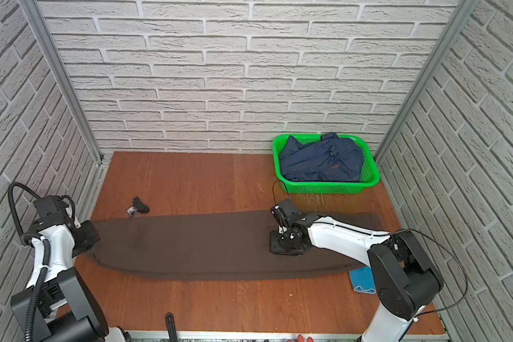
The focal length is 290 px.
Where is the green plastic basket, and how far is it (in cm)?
(370, 176), 110.3 cm
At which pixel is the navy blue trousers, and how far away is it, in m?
(334, 158), 1.143 m
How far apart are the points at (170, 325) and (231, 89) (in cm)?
78.8
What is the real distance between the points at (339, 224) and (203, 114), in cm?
69.2
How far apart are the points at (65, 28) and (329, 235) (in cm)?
94.5
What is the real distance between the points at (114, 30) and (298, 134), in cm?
75.2
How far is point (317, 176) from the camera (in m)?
1.151
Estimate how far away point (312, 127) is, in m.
1.187
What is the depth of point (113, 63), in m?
0.968
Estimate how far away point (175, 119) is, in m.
1.143
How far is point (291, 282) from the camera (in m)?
0.901
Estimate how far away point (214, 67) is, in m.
0.982
